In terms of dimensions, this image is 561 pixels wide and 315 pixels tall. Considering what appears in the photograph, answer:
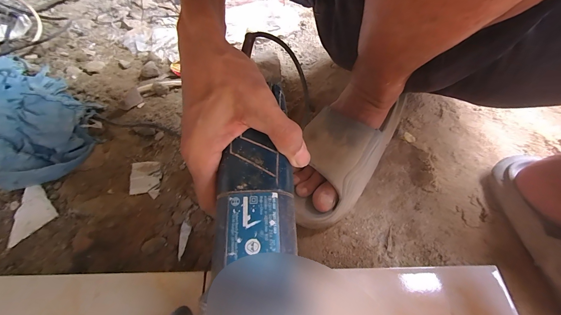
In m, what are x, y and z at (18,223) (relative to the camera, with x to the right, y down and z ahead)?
(-0.332, 0.084, 0.320)

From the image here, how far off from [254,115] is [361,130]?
0.203 m

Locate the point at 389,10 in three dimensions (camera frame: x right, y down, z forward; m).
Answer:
(0.071, -0.096, 0.165)

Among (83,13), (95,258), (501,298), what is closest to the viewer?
(501,298)

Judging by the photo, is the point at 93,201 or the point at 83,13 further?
the point at 83,13

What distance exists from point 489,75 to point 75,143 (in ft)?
1.856

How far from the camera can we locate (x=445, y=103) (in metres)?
0.464

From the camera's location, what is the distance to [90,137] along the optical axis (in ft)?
1.373

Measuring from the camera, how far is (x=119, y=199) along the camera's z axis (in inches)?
14.22

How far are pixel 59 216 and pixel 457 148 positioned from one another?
23.69 inches

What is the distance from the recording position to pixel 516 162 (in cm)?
36.7

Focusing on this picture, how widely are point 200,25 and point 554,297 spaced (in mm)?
474

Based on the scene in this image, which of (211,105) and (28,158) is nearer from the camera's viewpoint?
(211,105)

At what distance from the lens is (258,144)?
0.653 ft

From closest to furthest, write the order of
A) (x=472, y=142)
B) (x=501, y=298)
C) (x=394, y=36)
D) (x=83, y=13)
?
1. (x=394, y=36)
2. (x=501, y=298)
3. (x=472, y=142)
4. (x=83, y=13)

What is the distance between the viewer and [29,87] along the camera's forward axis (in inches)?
15.95

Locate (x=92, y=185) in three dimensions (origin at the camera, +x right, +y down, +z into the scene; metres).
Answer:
(-0.276, 0.041, 0.371)

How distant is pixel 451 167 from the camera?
0.395 metres

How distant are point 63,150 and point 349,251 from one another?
0.437m

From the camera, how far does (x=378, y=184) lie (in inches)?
15.04

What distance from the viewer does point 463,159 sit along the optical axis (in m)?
0.402

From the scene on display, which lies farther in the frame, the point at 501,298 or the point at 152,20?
the point at 152,20

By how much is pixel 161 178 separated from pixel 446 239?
417mm
